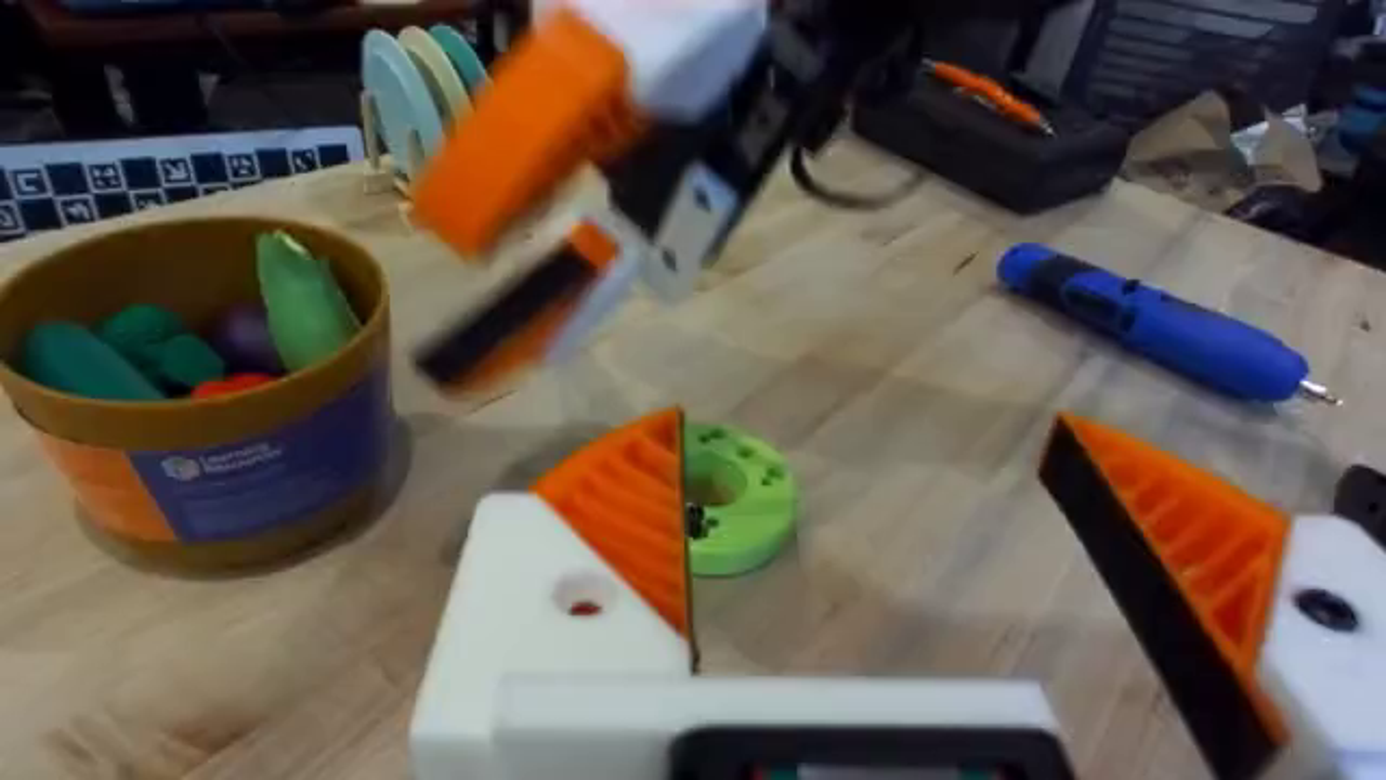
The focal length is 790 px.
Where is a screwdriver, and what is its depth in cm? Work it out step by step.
Pixel: (1205, 345)
Endpoints: (1157, 361), (1183, 301)
Size in pixels = sqrt((1183 - 1157)**2 + (361 - 301)**2) = 65 px
Real size ~ 4.2 cm
Depth = focal length * real size / size in pixels = 790 * 4.2 / 65 = 51.0 cm
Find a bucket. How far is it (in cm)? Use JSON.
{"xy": [224, 479], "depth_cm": 28.7}
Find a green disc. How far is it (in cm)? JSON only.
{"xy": [739, 479], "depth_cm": 39.0}
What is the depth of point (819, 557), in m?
0.374
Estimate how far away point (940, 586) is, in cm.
37.0
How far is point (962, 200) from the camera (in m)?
0.754
